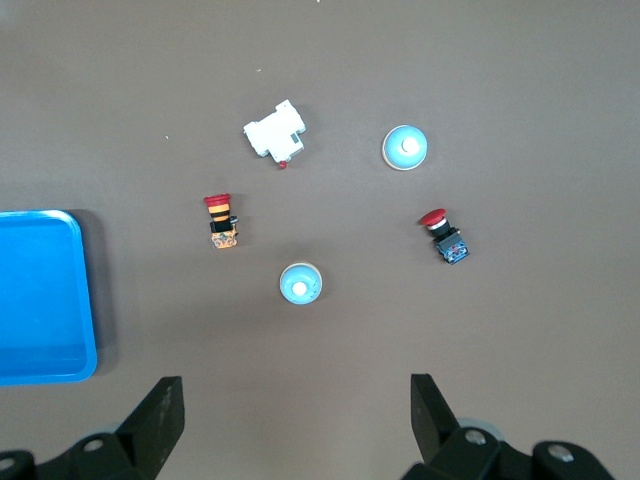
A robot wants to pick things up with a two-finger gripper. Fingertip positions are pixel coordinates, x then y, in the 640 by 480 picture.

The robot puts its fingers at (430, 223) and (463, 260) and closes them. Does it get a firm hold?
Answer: No

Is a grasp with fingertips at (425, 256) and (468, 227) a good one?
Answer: Yes

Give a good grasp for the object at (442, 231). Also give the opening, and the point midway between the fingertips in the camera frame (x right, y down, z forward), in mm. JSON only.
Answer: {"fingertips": [[426, 245], [459, 225]], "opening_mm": 57, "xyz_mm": [180, -9, 576]}

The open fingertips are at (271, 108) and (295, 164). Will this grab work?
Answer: Yes

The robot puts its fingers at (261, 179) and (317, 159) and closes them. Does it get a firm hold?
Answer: No

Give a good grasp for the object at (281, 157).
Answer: [[257, 158], [305, 118]]

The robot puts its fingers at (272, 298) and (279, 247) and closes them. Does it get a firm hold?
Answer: No

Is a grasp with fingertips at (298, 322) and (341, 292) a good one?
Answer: No

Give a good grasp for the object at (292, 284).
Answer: [[275, 275], [327, 288]]

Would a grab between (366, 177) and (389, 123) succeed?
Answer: No

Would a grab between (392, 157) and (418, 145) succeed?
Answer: No

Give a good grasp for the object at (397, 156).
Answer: [[390, 124], [416, 173]]

